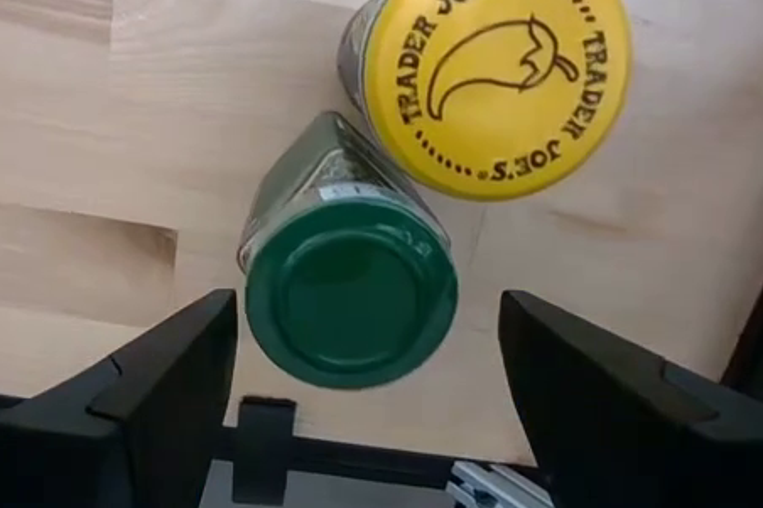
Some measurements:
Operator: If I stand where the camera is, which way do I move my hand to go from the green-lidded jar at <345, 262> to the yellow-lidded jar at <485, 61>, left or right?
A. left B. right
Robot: B
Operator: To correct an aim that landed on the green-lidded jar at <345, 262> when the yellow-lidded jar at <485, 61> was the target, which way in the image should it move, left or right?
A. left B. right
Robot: B
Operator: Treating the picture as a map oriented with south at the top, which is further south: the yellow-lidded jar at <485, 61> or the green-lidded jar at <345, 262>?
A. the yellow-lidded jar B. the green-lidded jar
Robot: A
